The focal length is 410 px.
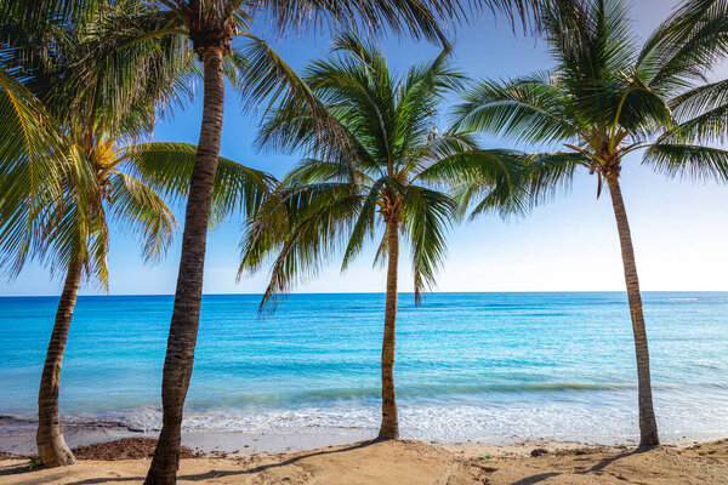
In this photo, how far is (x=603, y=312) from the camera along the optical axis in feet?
181

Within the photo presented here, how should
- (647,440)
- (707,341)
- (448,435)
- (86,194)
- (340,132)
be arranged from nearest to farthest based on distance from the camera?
1. (86,194)
2. (340,132)
3. (647,440)
4. (448,435)
5. (707,341)

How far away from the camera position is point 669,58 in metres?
6.23

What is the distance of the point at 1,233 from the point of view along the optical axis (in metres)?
3.17

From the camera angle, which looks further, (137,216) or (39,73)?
(137,216)

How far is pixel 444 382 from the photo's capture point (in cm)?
1398

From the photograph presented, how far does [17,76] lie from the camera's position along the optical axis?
4957 millimetres

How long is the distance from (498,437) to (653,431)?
9.35 feet

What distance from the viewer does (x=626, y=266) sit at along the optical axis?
21.8 ft

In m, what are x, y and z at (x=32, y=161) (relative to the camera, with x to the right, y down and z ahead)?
(-2.55, -0.62, 3.12)

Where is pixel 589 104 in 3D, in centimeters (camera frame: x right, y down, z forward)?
(352, -215, 637)

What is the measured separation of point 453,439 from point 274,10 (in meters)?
7.86

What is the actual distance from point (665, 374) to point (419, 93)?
1450cm

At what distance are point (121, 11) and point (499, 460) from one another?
7.51 metres

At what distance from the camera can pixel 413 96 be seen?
7.26 m

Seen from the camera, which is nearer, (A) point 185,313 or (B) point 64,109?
(A) point 185,313

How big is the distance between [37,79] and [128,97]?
5.52 ft

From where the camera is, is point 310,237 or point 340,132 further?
point 310,237

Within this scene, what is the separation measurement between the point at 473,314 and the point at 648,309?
28.6 metres

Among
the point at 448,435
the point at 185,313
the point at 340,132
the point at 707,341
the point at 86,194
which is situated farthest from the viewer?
the point at 707,341

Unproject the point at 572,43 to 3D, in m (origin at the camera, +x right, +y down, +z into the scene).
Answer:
(1.72, -1.65, 3.36)

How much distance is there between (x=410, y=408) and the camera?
10695mm

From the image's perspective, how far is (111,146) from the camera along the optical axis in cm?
558
